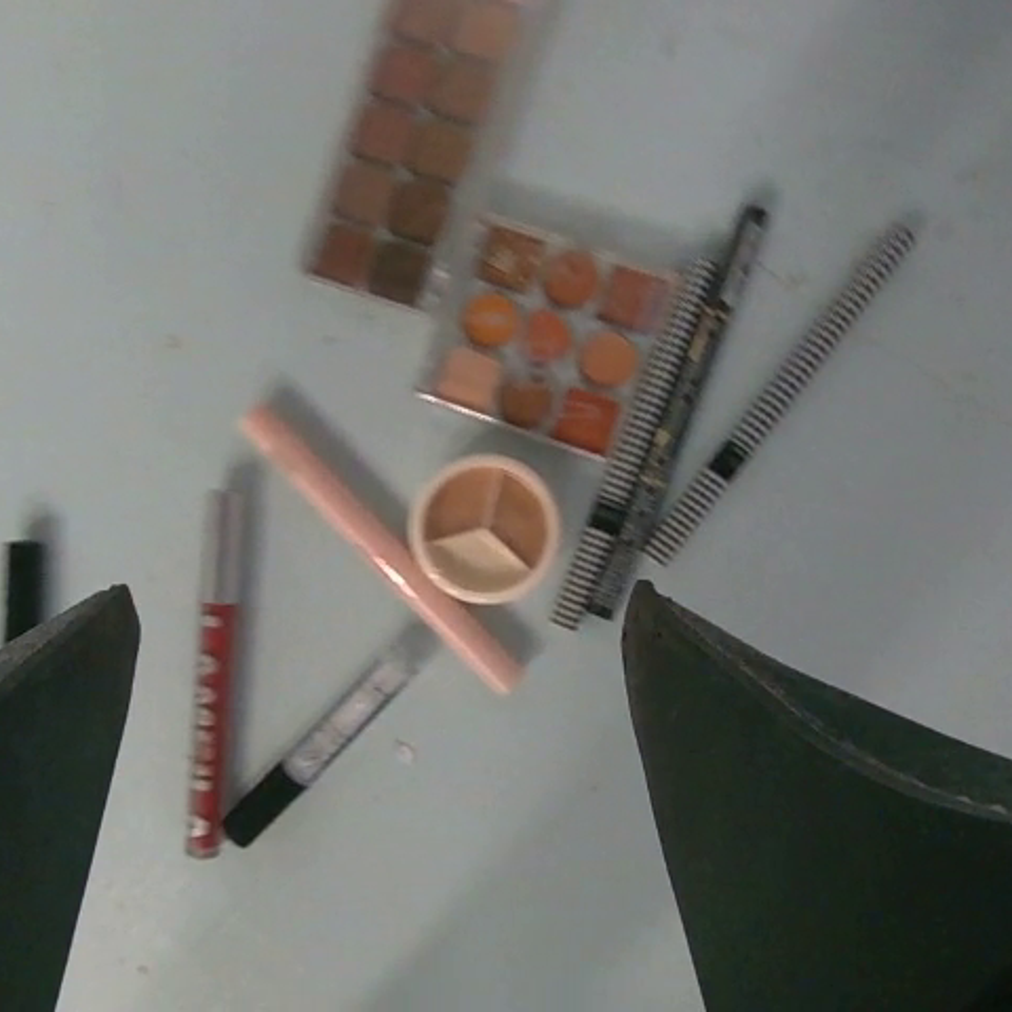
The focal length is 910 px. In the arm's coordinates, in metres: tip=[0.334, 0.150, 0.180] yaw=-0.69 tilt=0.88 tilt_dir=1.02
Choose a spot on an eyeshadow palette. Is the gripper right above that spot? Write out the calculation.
Eyeshadow palette: pixel (412, 152)
Going straight down, the gripper lands at: (453, 544)
Error right in the picture ≈ -0.016 m
Error up in the picture ≈ 0.132 m
Picture right, in the arm's axes = (cos(yaw), sin(yaw)) = (cos(-0.69), sin(-0.69)) = (0.771, -0.637)
Picture up, in the arm's axes = (-sin(yaw), cos(yaw)) = (0.637, 0.771)
Move = error right × picture right + error up × picture up = -0.016 × (0.771, -0.637) + 0.132 × (0.637, 0.771) = (0.072, 0.112) m
Goal = tip + move = (0.334, 0.150) + (0.072, 0.112) = (0.406, 0.262) m
Length of the move = √(0.072² + 0.112²) = 0.133 m
Lined up (within 0.02 m)? 0.133 ≥ 0.02, so no
